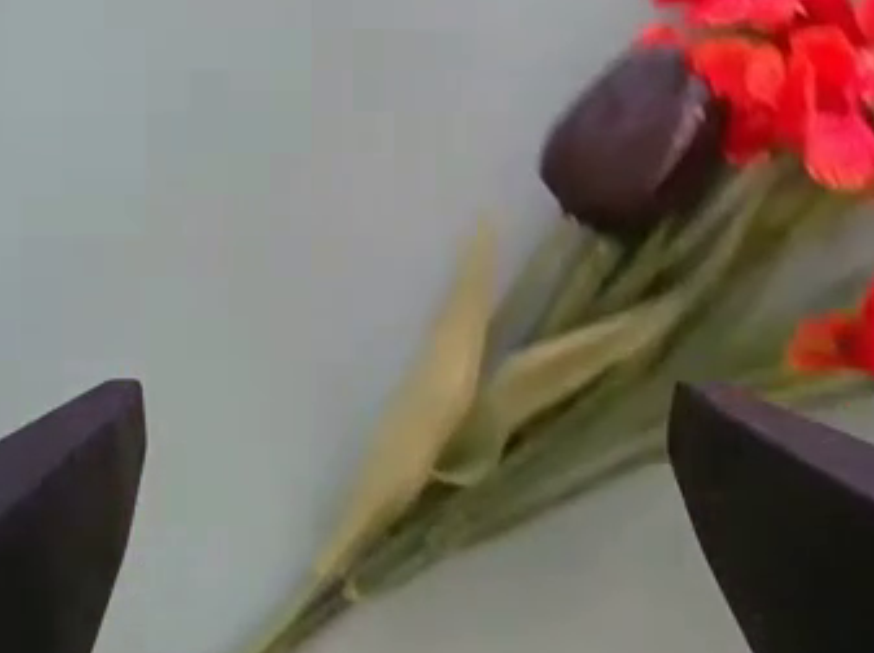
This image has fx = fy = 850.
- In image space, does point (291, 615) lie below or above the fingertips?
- below
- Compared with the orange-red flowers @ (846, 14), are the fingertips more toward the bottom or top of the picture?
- bottom
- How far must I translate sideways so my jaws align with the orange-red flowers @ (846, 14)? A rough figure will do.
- right: 4 inches
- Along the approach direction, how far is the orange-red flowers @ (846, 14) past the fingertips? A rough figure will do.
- about 4 inches
